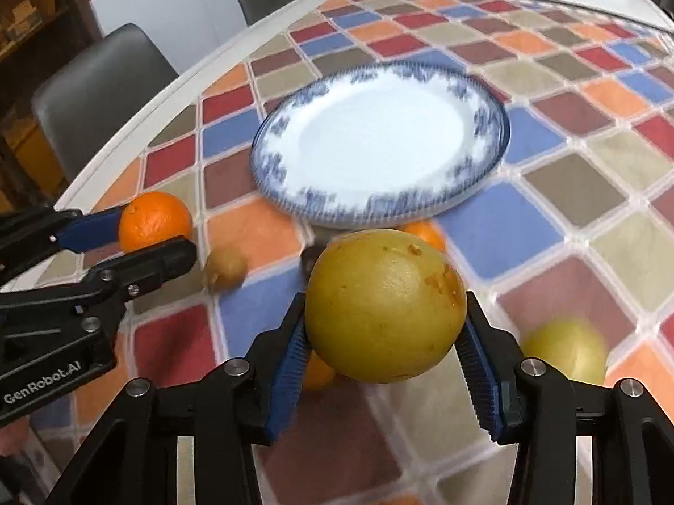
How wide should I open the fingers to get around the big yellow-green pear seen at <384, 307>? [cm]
About 4.5 cm, judging by the image.
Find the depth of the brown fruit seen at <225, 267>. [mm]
It's roughly 197 mm from the lens.
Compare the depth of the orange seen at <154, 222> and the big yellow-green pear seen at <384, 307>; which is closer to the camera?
That's the big yellow-green pear.
